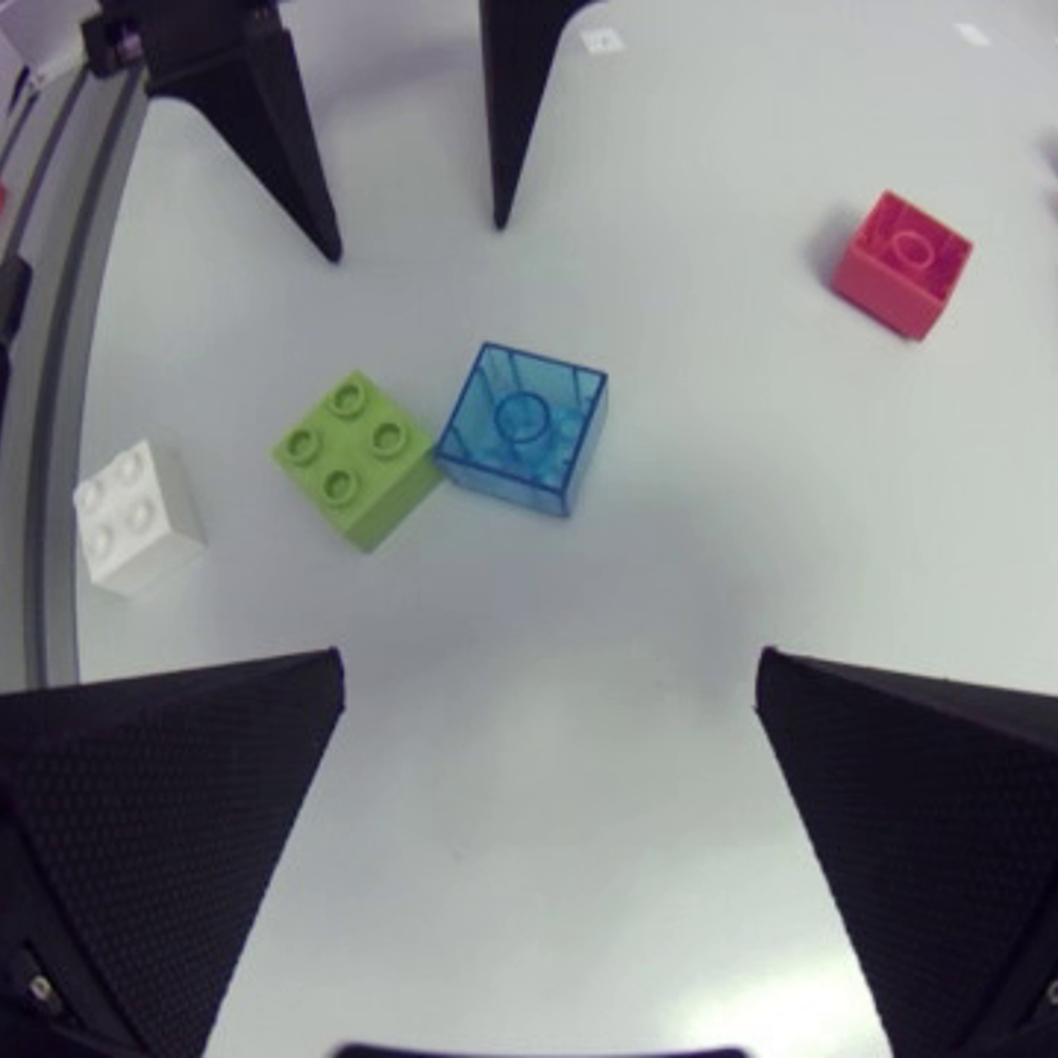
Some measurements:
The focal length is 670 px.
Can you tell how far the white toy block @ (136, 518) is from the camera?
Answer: 0.152 m
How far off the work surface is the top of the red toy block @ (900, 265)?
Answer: 0.023 m
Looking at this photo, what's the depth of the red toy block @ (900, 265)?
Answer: 0.162 m
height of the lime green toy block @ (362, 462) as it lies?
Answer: 0.022 m
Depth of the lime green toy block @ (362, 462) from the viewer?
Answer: 0.155 m
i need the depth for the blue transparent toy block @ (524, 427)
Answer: 0.152 m
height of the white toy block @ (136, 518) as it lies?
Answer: 0.023 m
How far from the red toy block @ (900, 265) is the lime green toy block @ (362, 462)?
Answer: 0.153 m
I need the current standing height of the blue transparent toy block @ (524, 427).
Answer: 0.025 m
